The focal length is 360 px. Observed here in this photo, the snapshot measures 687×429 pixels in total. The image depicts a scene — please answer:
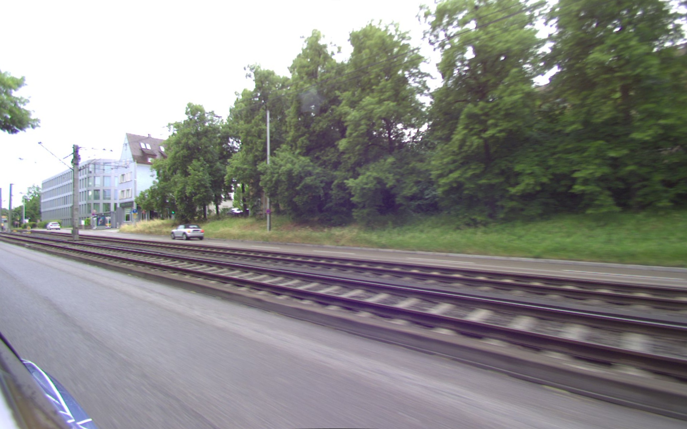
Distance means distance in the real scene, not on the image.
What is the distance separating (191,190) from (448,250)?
3205 centimetres

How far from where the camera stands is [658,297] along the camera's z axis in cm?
604

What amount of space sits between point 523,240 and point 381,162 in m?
9.72

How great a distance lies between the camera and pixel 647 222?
15.6m

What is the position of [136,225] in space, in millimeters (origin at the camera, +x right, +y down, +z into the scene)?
(-29811, 1741, 52780)

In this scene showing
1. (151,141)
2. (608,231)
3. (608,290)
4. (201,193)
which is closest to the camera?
(608,290)

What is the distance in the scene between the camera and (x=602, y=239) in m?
15.1

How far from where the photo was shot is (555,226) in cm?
1785

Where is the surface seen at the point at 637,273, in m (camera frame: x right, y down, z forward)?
(9.58, 1.87, 11.41)

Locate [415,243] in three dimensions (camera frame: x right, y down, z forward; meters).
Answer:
(4.29, 1.65, 19.78)

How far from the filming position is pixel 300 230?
2949 cm

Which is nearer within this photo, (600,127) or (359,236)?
(600,127)

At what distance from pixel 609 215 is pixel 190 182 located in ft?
133

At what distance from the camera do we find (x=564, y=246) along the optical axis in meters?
15.3

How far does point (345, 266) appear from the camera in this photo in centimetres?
1071

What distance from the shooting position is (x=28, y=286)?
27.8 ft

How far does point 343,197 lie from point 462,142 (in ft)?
32.0

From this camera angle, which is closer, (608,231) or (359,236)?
(608,231)

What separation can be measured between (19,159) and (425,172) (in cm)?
2875

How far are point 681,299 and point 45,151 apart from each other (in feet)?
115

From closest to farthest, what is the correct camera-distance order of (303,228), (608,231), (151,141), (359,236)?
(608,231), (359,236), (303,228), (151,141)

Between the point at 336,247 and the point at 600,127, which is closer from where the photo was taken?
the point at 600,127

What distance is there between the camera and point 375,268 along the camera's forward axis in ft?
38.2
